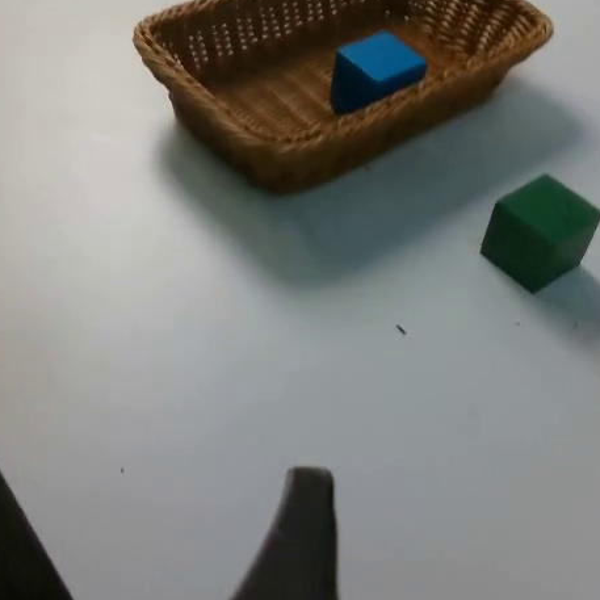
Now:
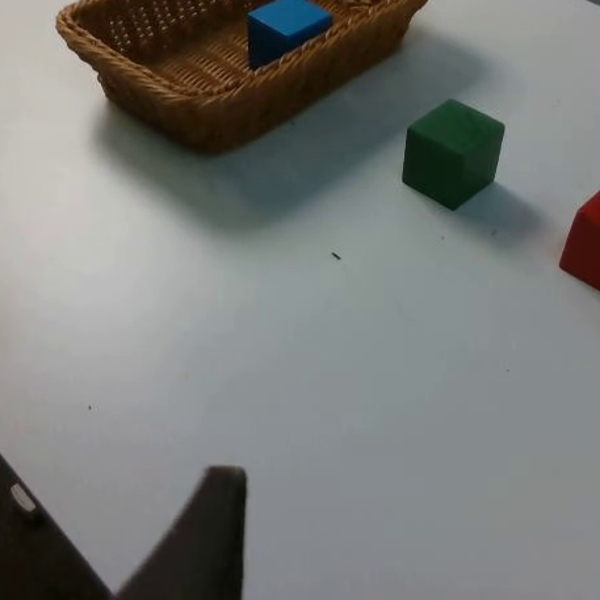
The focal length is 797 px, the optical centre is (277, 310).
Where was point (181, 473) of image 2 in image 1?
[214, 565]
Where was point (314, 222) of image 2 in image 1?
[381, 288]
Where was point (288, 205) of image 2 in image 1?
[355, 264]
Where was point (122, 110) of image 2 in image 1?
[191, 133]
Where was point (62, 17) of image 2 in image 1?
[140, 30]
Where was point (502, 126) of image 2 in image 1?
[599, 214]
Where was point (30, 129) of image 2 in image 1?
[94, 140]
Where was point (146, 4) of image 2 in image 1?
[230, 21]
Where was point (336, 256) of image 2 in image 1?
[402, 330]
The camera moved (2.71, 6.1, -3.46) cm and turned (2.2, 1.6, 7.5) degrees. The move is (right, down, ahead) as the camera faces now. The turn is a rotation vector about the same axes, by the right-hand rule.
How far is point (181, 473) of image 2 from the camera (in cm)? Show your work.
Match in image 1: (214, 565)
Lens distortion: small
Corrected for the turn = (214, 565) rotated by (-2.2, -1.6, -7.5) degrees = (227, 607)
Parallax in y = 607 - 473 = 134 px
Pixels from centre = 607 - 310 = 297 px
Depth = (focal length * move down - pixels from centre * move ahead) / parallax = (797 * 6.1 - 297 * (-3.46)) / 134 = (4861.7 - (-1027.62)) / 134 = 5889.32 / 134 = 44.0 cm
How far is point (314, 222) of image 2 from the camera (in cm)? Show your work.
Match in image 1: (381, 288)
Lens distortion: small
Corrected for the turn = (381, 288) rotated by (-2.2, -1.6, -7.5) degrees = (357, 307)
Parallax in y = 307 - 222 = 85 px
Pixels from centre = 307 - 310 = -3 px
Depth = (focal length * move down - pixels from centre * move ahead) / parallax = (797 * 6.1 - (-3) * (-3.46)) / 85 = (4861.7 - 10.38) / 85 = 4851.32 / 85 = 57.1 cm
